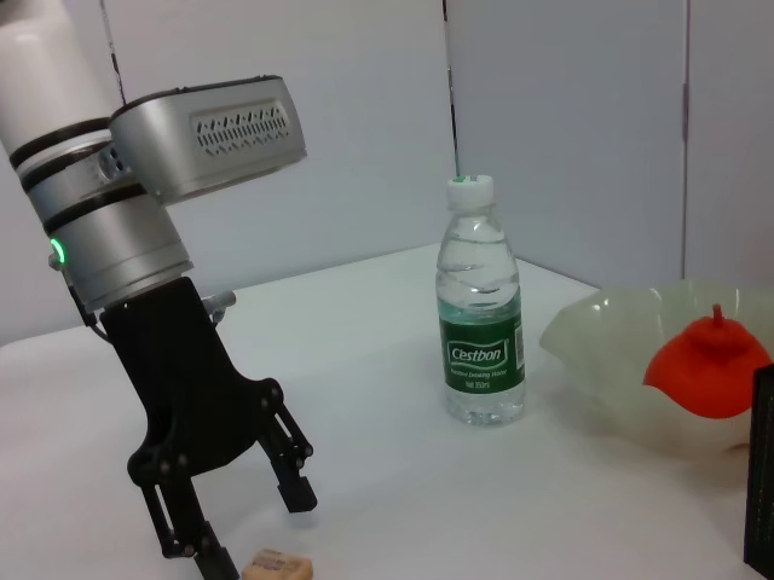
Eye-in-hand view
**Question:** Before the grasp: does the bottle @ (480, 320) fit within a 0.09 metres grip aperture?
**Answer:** yep

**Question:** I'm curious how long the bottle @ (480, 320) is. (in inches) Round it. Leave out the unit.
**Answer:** 7

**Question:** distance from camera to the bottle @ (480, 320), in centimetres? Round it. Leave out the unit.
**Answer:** 51

